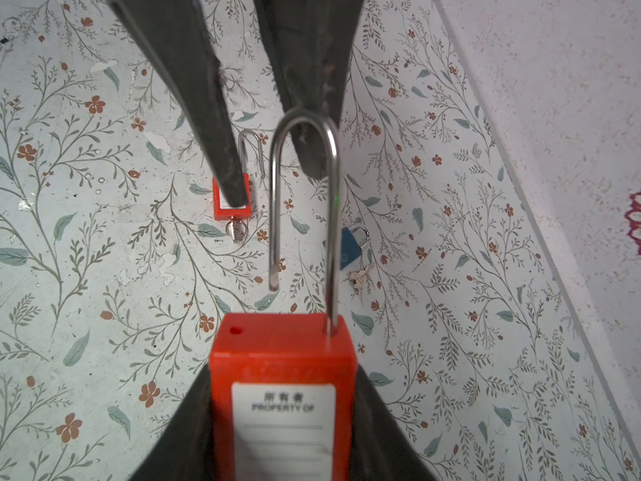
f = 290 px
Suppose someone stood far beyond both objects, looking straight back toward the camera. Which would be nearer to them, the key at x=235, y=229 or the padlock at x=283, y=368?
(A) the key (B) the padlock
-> (A)
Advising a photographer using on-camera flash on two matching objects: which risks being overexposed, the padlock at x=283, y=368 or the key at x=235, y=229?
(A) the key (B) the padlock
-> (B)
